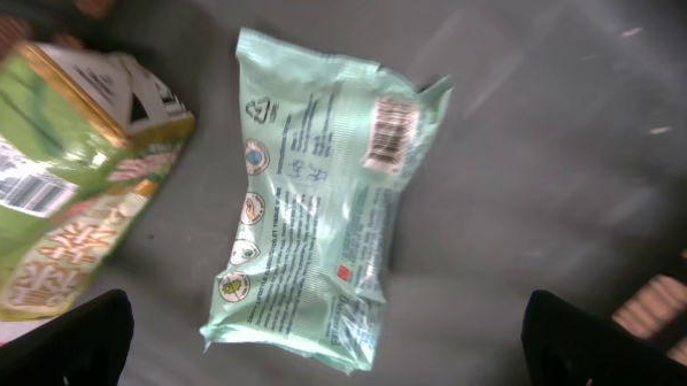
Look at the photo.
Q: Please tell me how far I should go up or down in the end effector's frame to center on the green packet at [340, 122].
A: 3.0 cm up
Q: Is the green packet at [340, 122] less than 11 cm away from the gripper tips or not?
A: yep
